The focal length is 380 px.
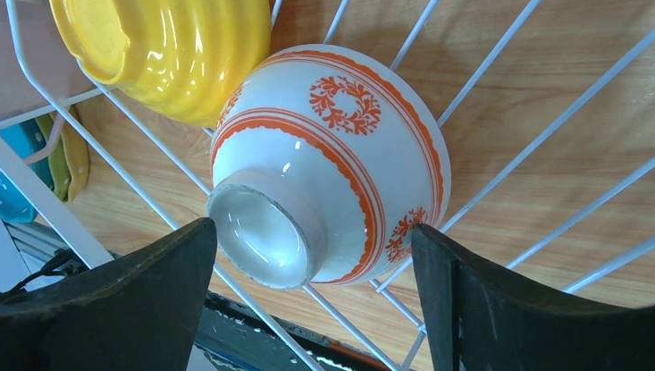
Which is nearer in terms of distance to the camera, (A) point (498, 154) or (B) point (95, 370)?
(B) point (95, 370)

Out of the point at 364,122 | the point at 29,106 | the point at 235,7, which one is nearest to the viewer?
the point at 364,122

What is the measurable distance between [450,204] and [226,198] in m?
0.114

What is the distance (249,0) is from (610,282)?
0.196 meters

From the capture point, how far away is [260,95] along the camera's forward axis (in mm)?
135

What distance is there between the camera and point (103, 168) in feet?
1.263

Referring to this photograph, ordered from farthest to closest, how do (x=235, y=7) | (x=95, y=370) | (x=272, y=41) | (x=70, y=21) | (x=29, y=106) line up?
(x=29, y=106) > (x=272, y=41) > (x=70, y=21) > (x=235, y=7) > (x=95, y=370)

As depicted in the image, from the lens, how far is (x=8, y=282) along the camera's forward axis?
0.694 meters

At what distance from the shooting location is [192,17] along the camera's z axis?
0.152 metres

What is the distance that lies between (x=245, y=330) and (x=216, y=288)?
0.160 ft

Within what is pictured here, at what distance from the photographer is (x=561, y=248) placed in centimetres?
17.3

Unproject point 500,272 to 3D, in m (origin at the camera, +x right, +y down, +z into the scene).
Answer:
(0.042, 0.021, 0.094)

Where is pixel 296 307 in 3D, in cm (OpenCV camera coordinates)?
(-2.5, 9.6, 30.3)

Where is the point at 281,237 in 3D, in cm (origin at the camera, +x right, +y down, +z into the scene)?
(-1.6, 1.8, 13.6)

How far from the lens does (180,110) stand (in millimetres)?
179

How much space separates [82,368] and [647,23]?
185mm

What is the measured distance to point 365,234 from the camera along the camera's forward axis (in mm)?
131

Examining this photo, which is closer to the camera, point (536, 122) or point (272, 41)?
point (536, 122)

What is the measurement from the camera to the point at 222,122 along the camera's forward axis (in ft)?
0.480

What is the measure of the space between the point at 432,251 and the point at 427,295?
0.016m

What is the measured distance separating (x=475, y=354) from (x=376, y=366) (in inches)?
9.02

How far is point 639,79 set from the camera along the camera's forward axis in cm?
13.4

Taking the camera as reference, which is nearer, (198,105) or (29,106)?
(198,105)
